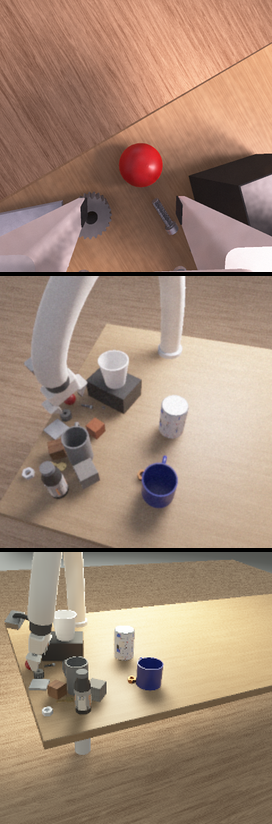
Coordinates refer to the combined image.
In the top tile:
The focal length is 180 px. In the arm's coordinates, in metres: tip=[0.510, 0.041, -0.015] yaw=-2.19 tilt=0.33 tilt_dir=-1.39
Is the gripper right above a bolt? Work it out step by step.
Bolt: at (165, 217)
Spot straight below the gripper: (123, 196)
Error right in the picture ≈ 0.040 m
Error up in the picture ≈ -0.022 m
Picture right, in the arm's axes = (cos(yaw), sin(yaw)) = (cos(-2.19), sin(-2.19)) = (-0.580, -0.814)
Picture up, in the arm's axes = (-sin(yaw), cos(yaw)) = (0.814, -0.580)
Move = error right × picture right + error up × picture up = 0.040 × (-0.580, -0.814) + (-0.022) × (0.814, -0.580) = (-0.041, -0.020) m
Target = tip + move = (0.510, 0.041) + (-0.041, -0.020) = (0.469, 0.021) m
Length of the move = √((-0.041)² + (-0.020)²) = 0.046 m
Lined up (within 0.02 m)? 0.046 ≥ 0.02, so no
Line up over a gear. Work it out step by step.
Gear: at (93, 221)
Spot straight below the gripper: (123, 196)
Error right in the picture ≈ -0.028 m
Error up in the picture ≈ -0.015 m
Picture right, in the arm's axes = (cos(yaw), sin(yaw)) = (cos(-2.19), sin(-2.19)) = (-0.580, -0.814)
Picture up, in the arm's axes = (-sin(yaw), cos(yaw)) = (0.814, -0.580)
Move = error right × picture right + error up × picture up = -0.028 × (-0.580, -0.814) + (-0.015) × (0.814, -0.580) = (0.004, 0.031) m
Target = tip + move = (0.510, 0.041) + (0.004, 0.031) = (0.514, 0.072) m
Length of the move = √(0.004² + 0.031²) = 0.031 m
Lined up before moving (within 0.02 m)? 0.031 ≥ 0.02, so no
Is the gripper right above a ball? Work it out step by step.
Ball: at (140, 165)
Spot straight below the gripper: (123, 196)
Error right in the picture ≈ 0.007 m
Error up in the picture ≈ 0.032 m
Picture right, in the arm's axes = (cos(yaw), sin(yaw)) = (cos(-2.19), sin(-2.19)) = (-0.580, -0.814)
Picture up, in the arm's axes = (-sin(yaw), cos(yaw)) = (0.814, -0.580)
Move = error right × picture right + error up × picture up = 0.007 × (-0.580, -0.814) + 0.032 × (0.814, -0.580) = (0.022, -0.024) m
Target = tip + move = (0.510, 0.041) + (0.022, -0.024) = (0.532, 0.017) m
Length of the move = √(0.022² + (-0.024)²) = 0.033 m
Lined up (within 0.02 m)? 0.033 ≥ 0.02, so no
